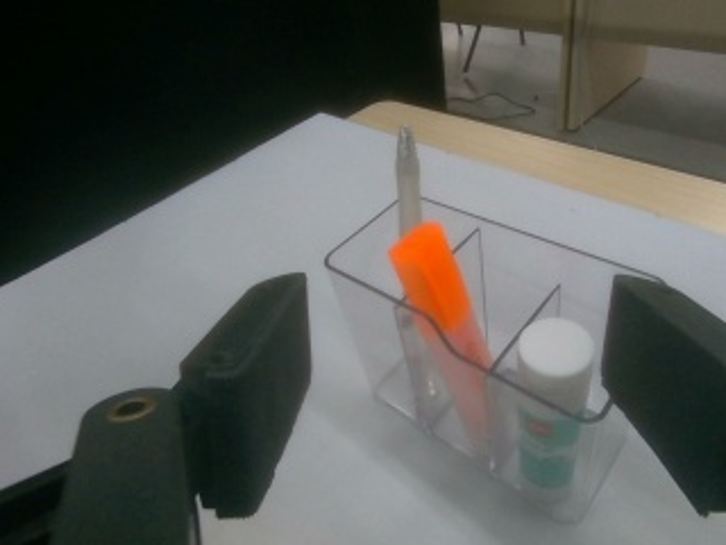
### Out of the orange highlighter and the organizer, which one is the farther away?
The organizer

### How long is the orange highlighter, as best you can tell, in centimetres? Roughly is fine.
8 cm

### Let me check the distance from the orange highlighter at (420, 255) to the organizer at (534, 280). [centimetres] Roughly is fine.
6 cm

